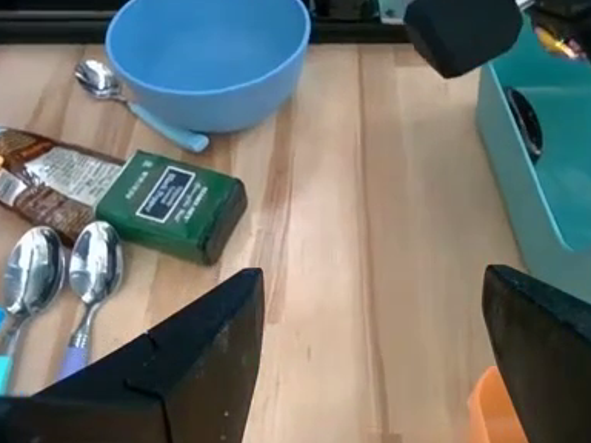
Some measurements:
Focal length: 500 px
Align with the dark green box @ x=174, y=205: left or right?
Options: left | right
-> left
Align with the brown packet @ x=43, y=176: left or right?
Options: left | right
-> left
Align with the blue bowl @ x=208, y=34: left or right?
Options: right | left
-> left
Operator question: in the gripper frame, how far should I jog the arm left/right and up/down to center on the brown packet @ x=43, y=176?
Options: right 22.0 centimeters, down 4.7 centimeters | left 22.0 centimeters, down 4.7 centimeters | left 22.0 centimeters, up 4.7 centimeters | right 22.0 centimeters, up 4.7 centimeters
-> left 22.0 centimeters, down 4.7 centimeters
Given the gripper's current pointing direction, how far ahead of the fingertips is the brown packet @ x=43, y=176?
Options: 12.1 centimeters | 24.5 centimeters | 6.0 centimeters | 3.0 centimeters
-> 24.5 centimeters
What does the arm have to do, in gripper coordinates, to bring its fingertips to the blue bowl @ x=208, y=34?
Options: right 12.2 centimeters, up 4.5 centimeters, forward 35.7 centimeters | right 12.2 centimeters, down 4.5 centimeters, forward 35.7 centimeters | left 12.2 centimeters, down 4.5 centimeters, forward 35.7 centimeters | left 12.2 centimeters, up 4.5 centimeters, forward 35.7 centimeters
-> left 12.2 centimeters, up 4.5 centimeters, forward 35.7 centimeters
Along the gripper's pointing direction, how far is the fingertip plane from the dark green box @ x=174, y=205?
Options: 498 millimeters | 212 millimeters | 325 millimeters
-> 212 millimeters
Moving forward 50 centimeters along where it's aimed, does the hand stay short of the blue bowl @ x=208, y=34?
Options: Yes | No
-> No
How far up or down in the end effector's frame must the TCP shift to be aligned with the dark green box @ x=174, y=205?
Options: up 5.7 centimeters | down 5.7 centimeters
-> down 5.7 centimeters
